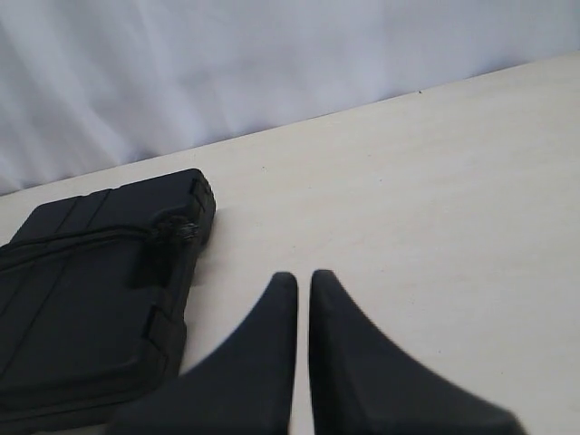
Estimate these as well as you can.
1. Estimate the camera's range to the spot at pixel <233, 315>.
0.397 meters
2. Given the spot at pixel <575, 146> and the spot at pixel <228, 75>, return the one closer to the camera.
the spot at pixel <575, 146>
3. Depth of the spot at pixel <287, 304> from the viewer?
0.094 meters
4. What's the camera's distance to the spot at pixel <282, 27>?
0.651 meters
